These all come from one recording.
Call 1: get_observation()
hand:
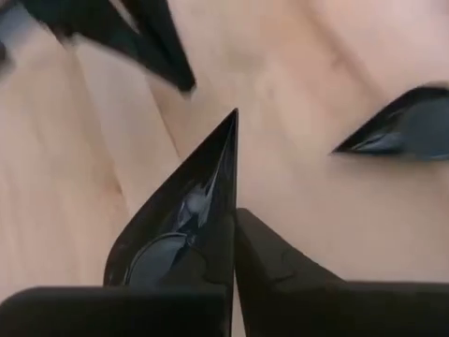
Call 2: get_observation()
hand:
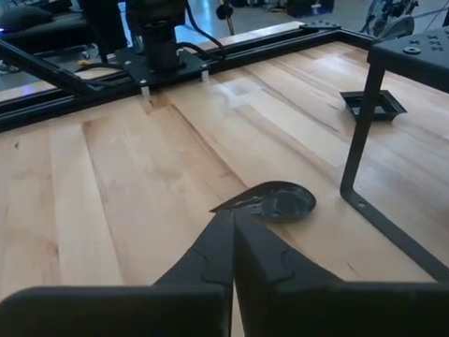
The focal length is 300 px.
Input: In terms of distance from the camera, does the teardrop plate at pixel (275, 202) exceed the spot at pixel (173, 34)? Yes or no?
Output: No
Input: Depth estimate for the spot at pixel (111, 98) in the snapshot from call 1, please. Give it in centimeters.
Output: Approximately 23.0 cm
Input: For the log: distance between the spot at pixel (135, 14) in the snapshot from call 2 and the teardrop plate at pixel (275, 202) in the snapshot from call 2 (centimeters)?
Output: Approximately 35.6 cm
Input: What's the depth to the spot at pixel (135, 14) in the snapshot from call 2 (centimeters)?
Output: Approximately 44.2 cm
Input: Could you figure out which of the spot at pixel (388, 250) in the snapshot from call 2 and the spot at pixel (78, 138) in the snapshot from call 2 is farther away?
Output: The spot at pixel (78, 138) in the snapshot from call 2
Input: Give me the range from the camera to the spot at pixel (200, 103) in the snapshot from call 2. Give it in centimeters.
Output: Approximately 45.6 cm
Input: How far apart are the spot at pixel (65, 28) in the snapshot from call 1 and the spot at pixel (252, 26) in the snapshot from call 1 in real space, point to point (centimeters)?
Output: Approximately 14.6 cm
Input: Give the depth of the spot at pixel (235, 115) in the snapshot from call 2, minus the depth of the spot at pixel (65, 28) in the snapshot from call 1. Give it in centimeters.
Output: 29.2 cm
